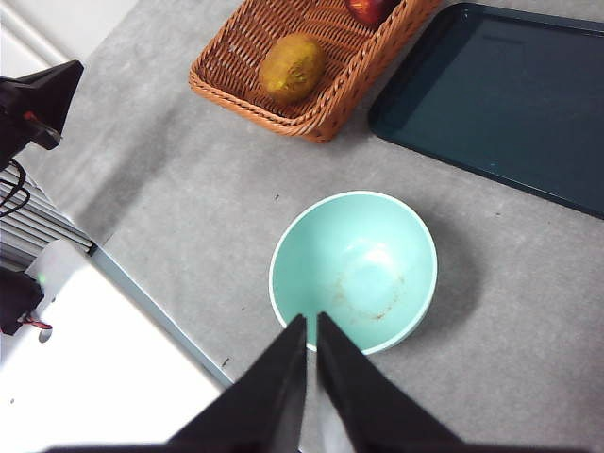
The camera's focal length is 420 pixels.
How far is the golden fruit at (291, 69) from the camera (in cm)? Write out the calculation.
Physical size: about 7.3 cm
Opposite edges: (271, 98), (314, 37)
Size in pixels = sqrt((314 - 271)^2 + (98 - 37)^2) = 75 px
Distance = focal length * physical size / size in pixels = 420 * 7.3 / 75 = 40.9 cm
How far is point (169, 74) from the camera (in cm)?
57.7
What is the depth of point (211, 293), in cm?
39.4
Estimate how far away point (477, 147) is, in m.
0.350
